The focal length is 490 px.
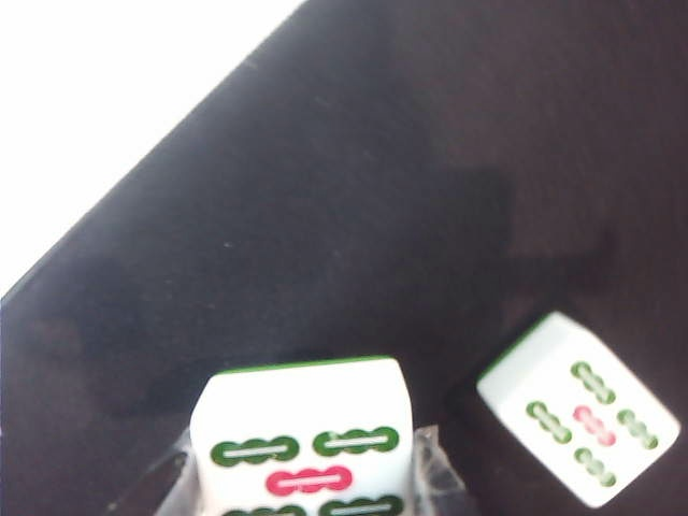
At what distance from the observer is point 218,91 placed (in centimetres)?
13.3

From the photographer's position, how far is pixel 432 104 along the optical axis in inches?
5.41

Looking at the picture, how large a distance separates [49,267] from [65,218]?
1.4 cm

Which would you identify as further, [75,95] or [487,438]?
[487,438]

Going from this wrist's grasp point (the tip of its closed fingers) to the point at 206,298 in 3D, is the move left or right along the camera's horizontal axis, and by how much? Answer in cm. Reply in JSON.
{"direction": "left", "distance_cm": 3.3}

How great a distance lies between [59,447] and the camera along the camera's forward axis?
0.15 meters

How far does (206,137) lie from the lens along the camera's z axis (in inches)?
5.28

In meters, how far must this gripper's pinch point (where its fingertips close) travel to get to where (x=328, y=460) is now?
0.006

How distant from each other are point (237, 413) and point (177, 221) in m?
0.06

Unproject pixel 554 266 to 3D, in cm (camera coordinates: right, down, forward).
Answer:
(6.1, 0.2, 14.8)

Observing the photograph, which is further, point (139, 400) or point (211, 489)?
point (139, 400)

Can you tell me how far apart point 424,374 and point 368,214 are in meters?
0.05

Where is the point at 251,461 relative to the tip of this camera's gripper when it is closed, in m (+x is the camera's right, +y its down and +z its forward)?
(-0.011, 0.002, 0.003)

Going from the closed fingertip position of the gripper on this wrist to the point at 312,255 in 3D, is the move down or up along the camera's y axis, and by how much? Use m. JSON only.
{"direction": "up", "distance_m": 0.039}

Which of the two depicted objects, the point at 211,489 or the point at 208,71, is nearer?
the point at 211,489

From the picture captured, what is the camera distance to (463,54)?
0.14 meters

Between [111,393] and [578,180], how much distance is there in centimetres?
15.1

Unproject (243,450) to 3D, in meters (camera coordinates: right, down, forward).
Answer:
(-0.022, 0.038, 0.097)

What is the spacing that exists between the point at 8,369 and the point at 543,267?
160 mm

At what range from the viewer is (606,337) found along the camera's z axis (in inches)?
6.07

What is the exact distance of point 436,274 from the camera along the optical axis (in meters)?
0.15

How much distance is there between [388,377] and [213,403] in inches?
1.43

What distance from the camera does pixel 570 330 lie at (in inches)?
5.25

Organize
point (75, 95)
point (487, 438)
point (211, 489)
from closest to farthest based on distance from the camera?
point (211, 489) → point (75, 95) → point (487, 438)

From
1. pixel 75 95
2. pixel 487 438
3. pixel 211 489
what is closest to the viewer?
pixel 211 489

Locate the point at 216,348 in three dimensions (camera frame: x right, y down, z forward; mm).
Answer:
(-40, 26, 144)

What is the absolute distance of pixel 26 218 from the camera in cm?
13.6
